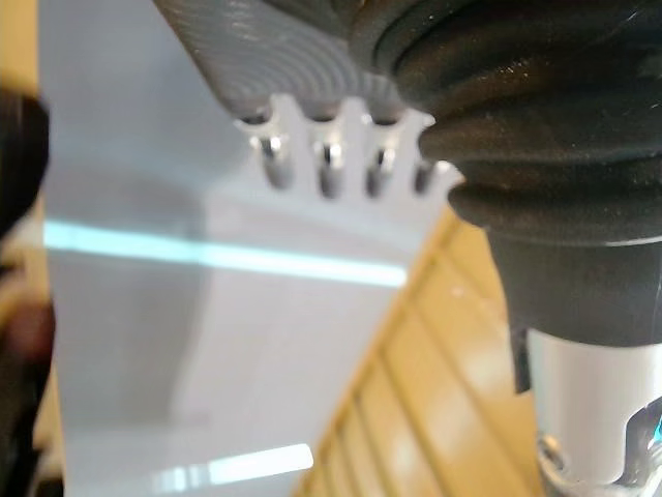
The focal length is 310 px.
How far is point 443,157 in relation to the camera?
0.209 feet

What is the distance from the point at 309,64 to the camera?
0.077 m

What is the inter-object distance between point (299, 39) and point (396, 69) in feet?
0.075

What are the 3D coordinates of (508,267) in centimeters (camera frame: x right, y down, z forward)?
(3.7, 0.2, 6.8)

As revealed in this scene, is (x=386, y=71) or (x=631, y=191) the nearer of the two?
(x=631, y=191)

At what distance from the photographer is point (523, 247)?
0.063 metres

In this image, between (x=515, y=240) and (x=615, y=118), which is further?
(x=515, y=240)

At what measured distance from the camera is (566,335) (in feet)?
0.209

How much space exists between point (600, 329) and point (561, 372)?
14 millimetres

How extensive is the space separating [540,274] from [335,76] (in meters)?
0.068

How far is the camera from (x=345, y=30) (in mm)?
63

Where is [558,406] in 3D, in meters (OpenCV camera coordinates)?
(0.048, 0.033, 0.069)

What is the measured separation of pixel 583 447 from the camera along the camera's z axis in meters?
0.067

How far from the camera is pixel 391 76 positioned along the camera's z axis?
6.4 cm

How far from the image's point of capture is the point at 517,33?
4.3cm

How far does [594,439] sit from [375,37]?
9.0 centimetres

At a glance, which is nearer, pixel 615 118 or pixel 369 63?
pixel 615 118

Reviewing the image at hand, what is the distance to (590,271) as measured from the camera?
5.6cm

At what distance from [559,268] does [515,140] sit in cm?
2.7

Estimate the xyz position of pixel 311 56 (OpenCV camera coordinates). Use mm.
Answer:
(-7, -47, 74)

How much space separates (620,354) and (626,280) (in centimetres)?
1.6
